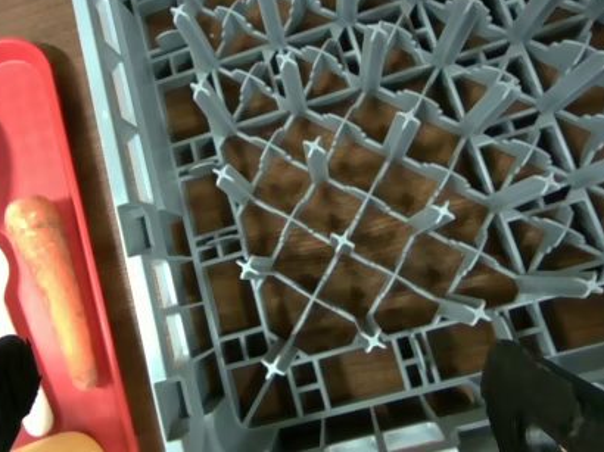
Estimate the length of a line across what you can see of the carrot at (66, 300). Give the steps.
Real size ≈ 13.0 cm
Edge pixels: (22, 199), (95, 365)
Size in pixels = √((95 - 22)² + (365 - 199)²) = 181 px
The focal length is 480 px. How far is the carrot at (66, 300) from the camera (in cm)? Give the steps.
Distance from the camera = focal length × real size / size in pixels = 480 × 13.0 / 181 = 34.5 cm
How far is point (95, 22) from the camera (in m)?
0.288
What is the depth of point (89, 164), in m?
0.379
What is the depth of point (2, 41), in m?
0.395
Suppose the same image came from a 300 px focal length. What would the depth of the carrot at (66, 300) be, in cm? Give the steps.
Distance from the camera = focal length × real size / size in pixels = 300 × 13.0 / 181 = 21.5 cm
